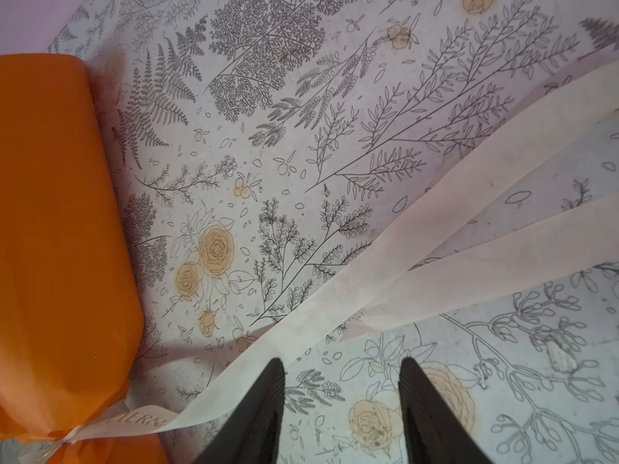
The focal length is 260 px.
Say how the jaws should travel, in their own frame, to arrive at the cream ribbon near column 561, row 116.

Right 4.2 inches, up 3.0 inches, forward 2.8 inches.

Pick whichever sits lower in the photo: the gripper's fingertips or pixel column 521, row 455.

Pixel column 521, row 455.

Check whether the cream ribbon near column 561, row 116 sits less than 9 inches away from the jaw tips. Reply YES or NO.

YES.

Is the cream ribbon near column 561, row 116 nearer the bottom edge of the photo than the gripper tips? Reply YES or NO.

NO.

